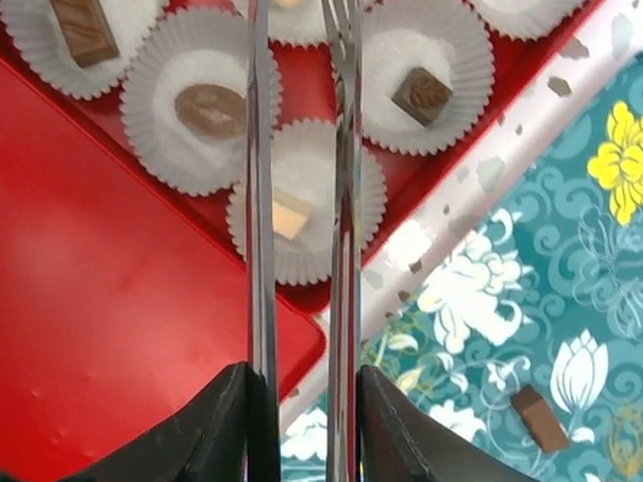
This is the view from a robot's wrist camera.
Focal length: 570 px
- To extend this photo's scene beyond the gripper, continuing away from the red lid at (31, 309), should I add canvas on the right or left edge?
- Right.
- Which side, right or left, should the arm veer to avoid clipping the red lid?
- Right.
